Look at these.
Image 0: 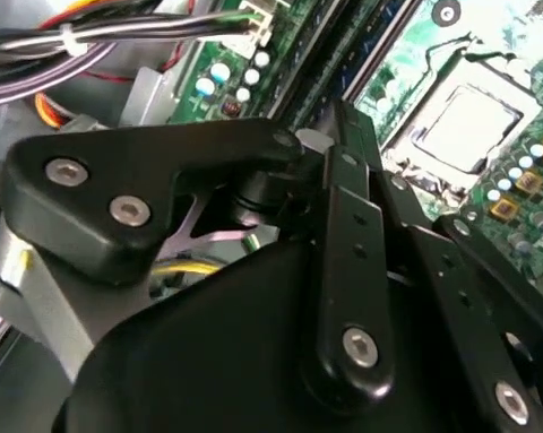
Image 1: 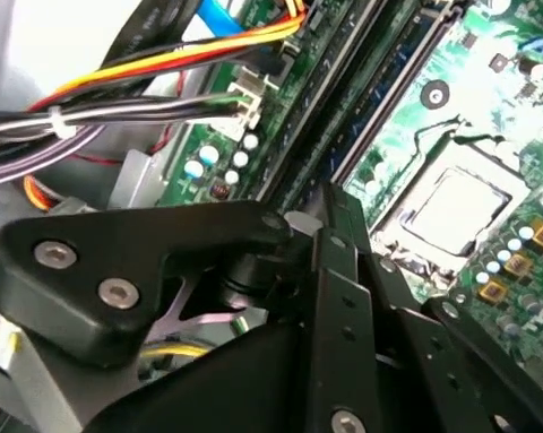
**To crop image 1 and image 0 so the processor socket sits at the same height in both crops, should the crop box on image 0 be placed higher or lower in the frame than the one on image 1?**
higher

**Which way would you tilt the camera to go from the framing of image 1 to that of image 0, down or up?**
down

